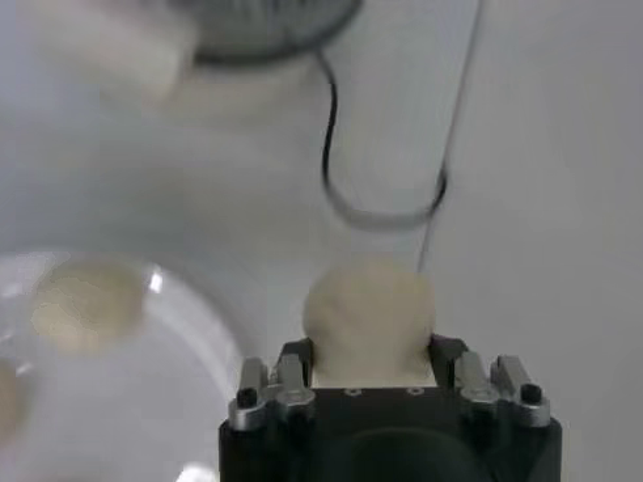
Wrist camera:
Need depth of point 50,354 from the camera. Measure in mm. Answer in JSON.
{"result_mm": 394}
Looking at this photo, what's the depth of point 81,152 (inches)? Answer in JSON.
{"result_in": 16.4}
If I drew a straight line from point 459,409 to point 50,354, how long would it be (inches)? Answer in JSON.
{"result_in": 15.0}
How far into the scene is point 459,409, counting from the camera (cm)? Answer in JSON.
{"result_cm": 14.6}
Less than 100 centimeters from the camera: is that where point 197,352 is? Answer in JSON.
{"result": true}
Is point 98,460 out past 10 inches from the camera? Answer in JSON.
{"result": true}
